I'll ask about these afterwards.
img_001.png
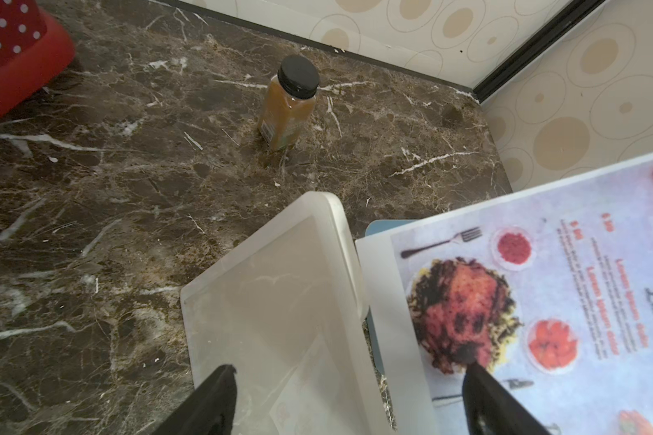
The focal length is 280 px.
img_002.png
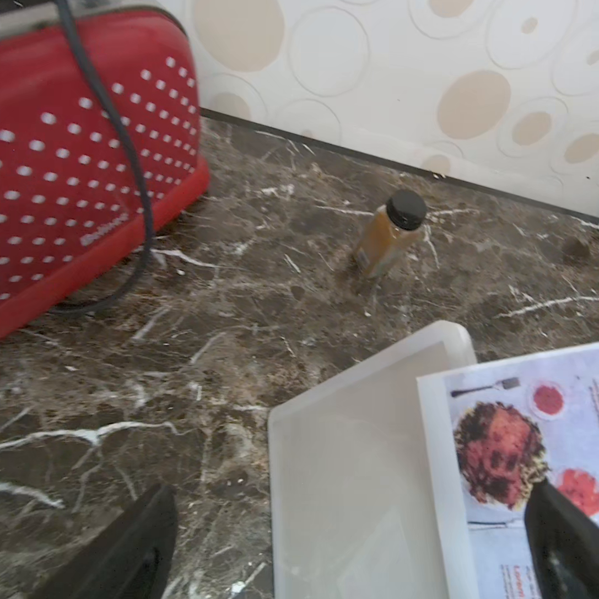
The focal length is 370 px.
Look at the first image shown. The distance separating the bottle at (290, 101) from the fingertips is 27.2cm.
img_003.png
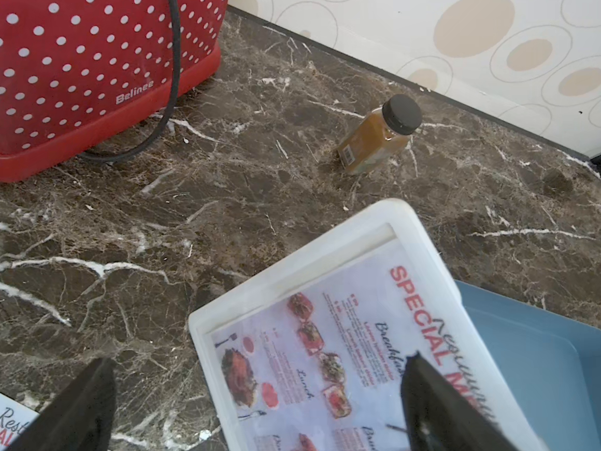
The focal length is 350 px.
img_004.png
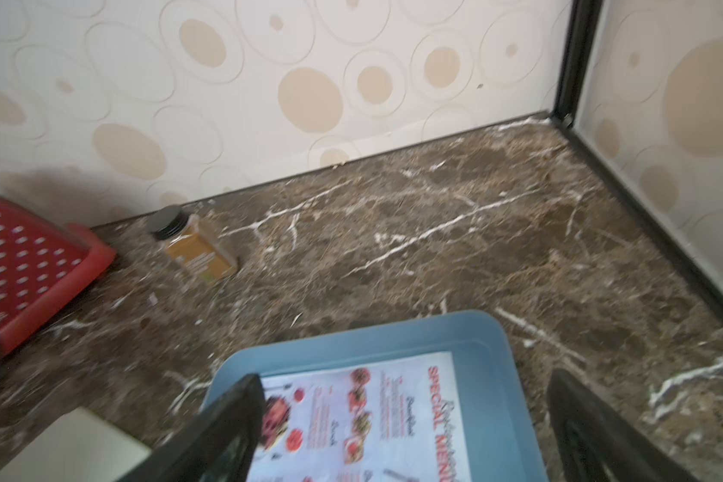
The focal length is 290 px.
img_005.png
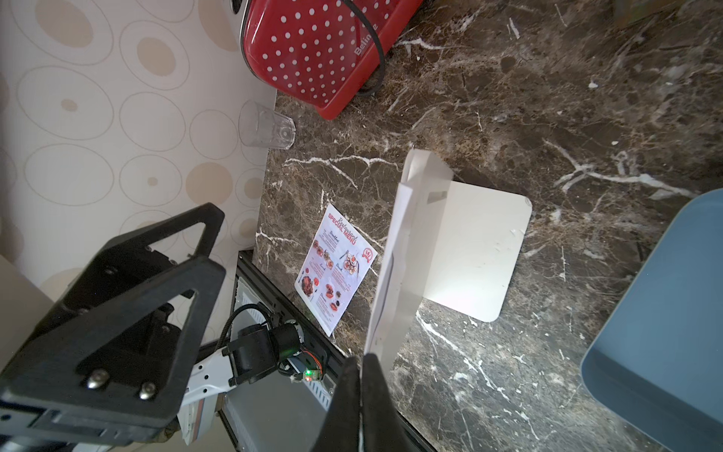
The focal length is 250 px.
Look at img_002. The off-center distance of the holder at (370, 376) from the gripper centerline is 1.3cm right.
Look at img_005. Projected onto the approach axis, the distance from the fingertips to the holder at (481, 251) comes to 19.7cm.
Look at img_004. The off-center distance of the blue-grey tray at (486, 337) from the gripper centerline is 7.4cm right.
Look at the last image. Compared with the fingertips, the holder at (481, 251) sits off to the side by 14.3cm right.
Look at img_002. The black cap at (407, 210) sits 32.0cm from the gripper's fingertips.
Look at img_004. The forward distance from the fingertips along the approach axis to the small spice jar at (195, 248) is 23.6cm.
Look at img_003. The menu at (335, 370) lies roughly 12.9cm from the fingertips.
